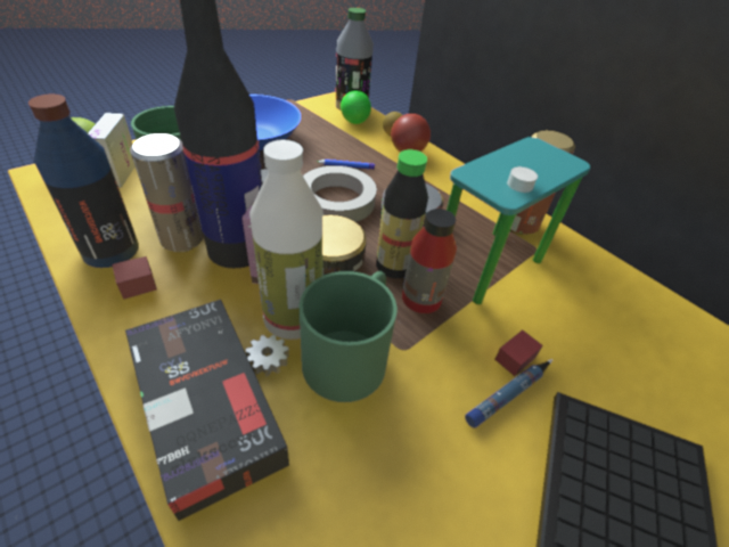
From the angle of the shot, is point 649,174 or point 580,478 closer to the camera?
point 580,478

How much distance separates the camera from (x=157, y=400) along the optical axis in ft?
1.22

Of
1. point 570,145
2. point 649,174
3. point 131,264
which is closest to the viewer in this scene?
point 131,264

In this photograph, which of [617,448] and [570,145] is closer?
[617,448]

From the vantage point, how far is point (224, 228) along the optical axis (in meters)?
0.50

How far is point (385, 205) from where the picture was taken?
491mm

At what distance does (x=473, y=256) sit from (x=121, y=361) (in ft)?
1.39

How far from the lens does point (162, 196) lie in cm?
49.2

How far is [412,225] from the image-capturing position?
49.2 cm

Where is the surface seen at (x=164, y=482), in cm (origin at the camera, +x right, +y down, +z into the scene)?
(-14.6, 15.2, 32.6)

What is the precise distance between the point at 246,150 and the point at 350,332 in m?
0.21

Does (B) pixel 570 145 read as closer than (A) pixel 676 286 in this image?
Yes

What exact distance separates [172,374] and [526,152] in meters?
0.43

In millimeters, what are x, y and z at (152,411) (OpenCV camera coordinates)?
(-173, 113, 364)

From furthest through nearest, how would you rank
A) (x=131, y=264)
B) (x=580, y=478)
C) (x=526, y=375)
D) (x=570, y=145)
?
(x=570, y=145), (x=131, y=264), (x=526, y=375), (x=580, y=478)

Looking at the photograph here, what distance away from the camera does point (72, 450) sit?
1.03m

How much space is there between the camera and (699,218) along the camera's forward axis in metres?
0.70

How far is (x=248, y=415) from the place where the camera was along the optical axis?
368 mm

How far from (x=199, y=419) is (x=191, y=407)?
14 mm

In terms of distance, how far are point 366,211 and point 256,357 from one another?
0.898 ft

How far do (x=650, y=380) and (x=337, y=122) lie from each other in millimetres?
643

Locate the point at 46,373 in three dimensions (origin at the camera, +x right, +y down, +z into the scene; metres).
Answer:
(-0.829, 0.259, 1.163)

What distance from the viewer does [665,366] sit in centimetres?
48.3
